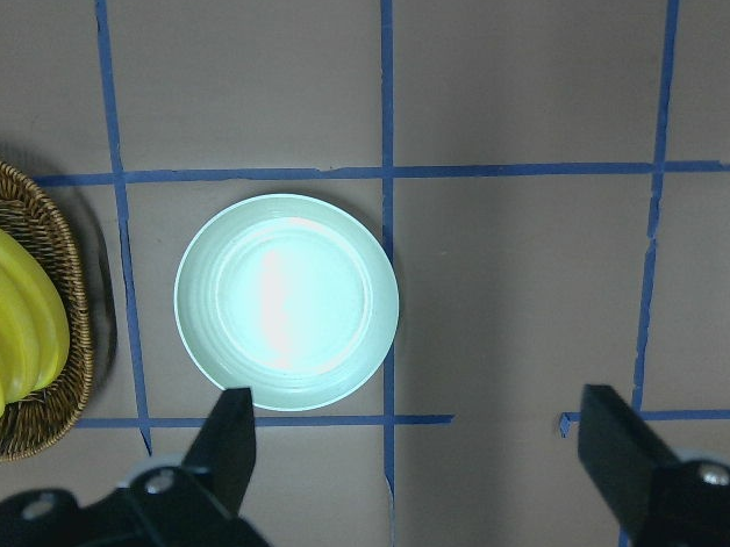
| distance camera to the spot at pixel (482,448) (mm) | 530 |
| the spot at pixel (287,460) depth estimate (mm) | 535 |
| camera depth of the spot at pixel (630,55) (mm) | 450 |
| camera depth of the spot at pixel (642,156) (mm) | 467 |
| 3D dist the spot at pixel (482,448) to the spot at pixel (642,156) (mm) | 308 |
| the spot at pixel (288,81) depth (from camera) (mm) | 459 |
